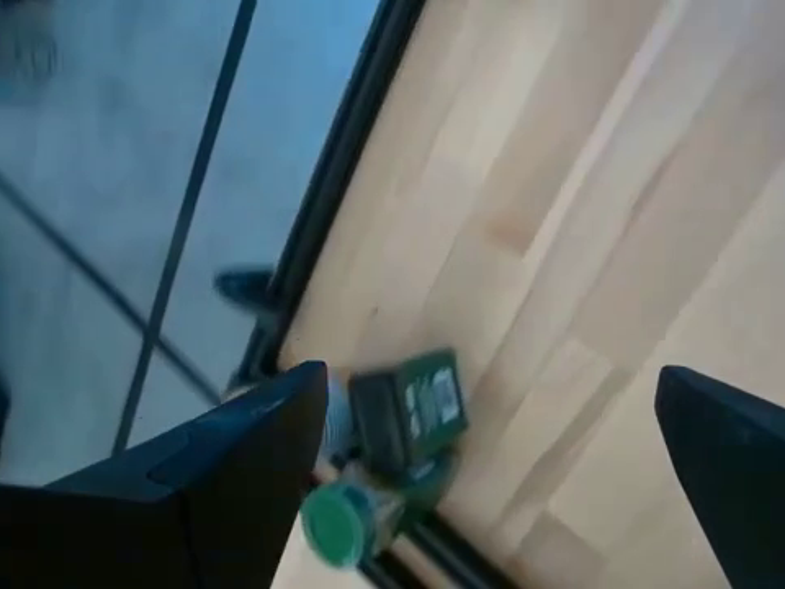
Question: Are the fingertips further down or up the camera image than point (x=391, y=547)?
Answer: Up

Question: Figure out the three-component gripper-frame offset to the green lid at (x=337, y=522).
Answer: Left by 6.4 cm, down by 15.9 cm and forward by 13.5 cm

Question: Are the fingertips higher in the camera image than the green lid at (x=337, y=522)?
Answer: Yes

